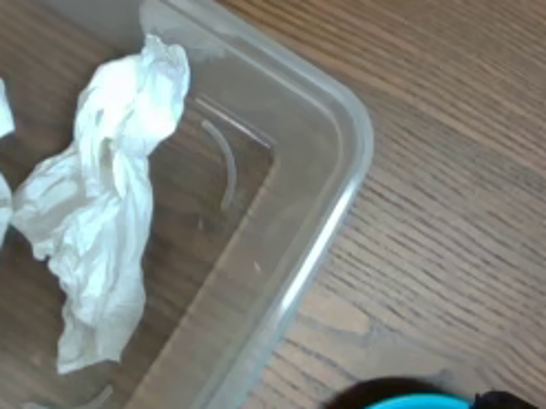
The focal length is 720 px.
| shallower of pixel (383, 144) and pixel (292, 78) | Pixel (292, 78). |
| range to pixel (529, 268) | 33.3 cm. |
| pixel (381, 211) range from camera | 32.3 cm. |
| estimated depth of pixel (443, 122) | 32.7 cm. |
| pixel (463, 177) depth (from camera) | 32.8 cm. |
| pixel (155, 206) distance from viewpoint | 30.8 cm. |
